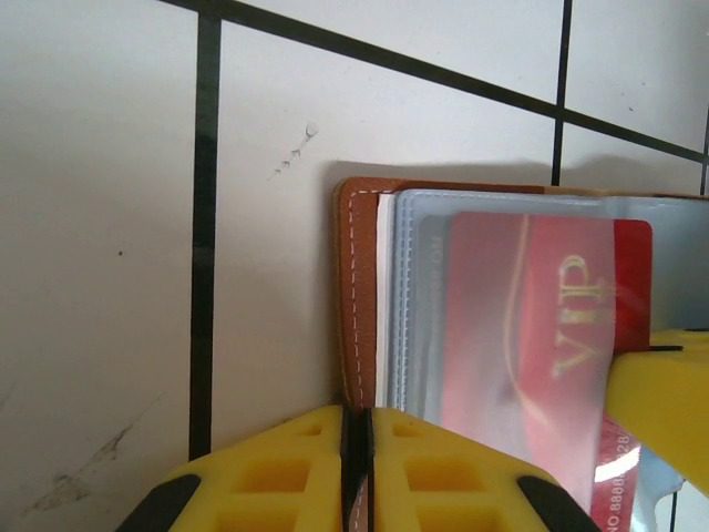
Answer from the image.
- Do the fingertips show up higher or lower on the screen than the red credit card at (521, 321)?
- lower
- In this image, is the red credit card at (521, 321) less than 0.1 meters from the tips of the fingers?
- yes
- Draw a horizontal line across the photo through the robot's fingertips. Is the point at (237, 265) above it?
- yes
